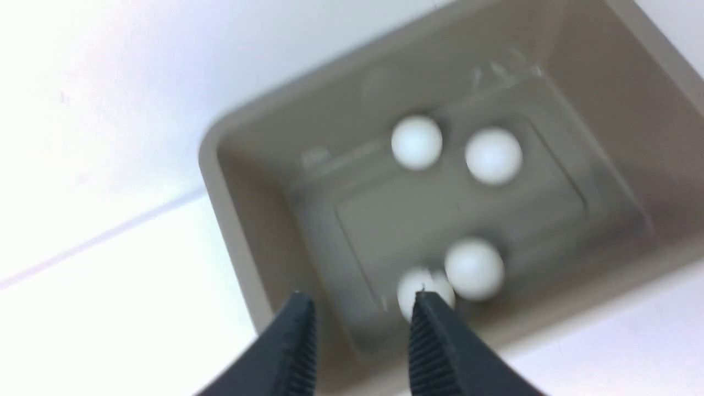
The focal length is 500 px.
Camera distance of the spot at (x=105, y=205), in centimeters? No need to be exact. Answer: 38
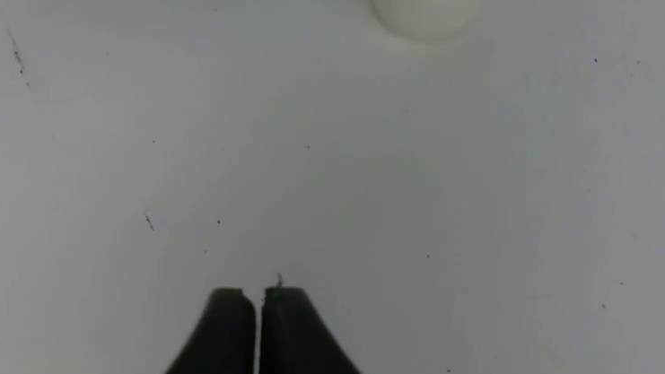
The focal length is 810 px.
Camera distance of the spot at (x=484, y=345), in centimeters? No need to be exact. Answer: 28
